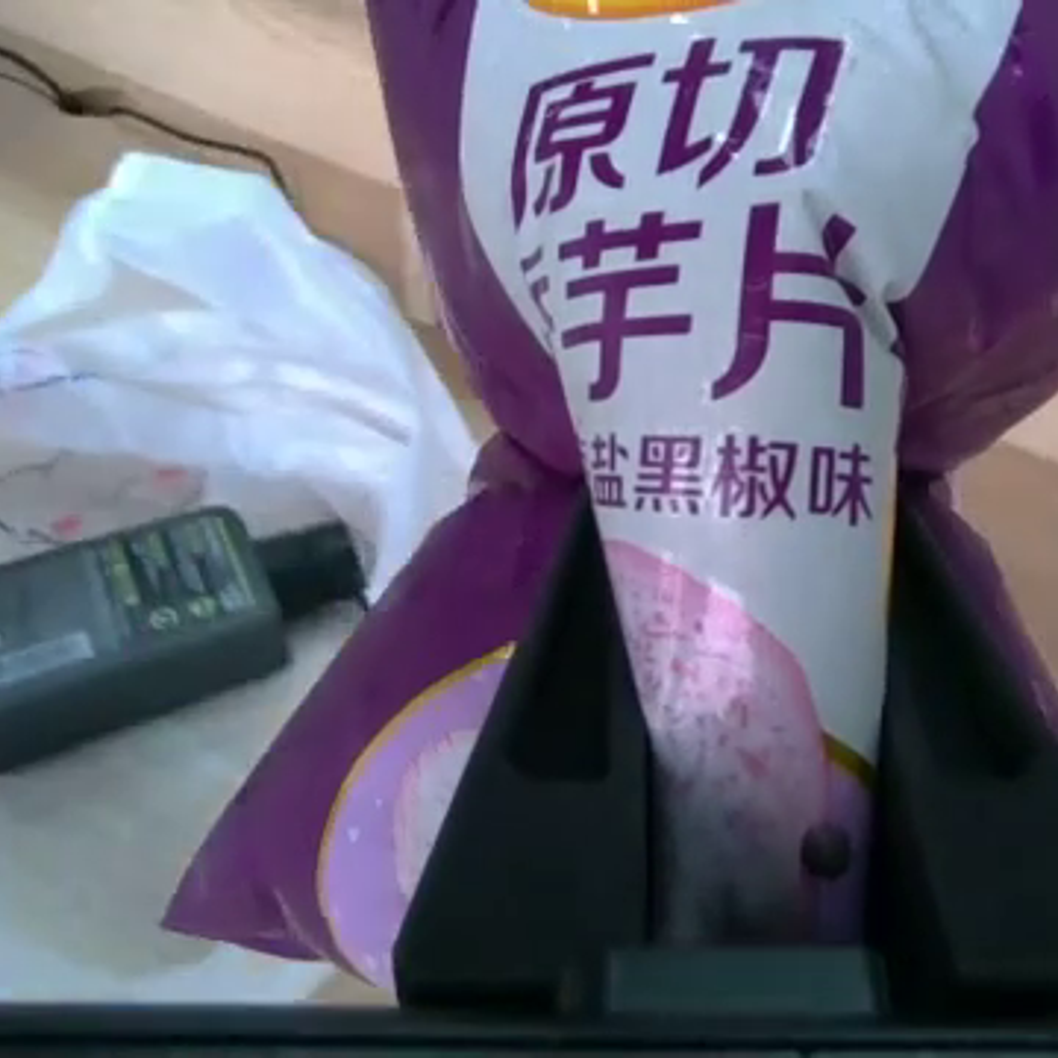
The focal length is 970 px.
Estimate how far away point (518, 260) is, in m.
0.10
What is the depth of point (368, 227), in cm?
60.3
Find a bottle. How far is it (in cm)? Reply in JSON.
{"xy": [113, 624], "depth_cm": 31.4}
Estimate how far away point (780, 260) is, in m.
0.08
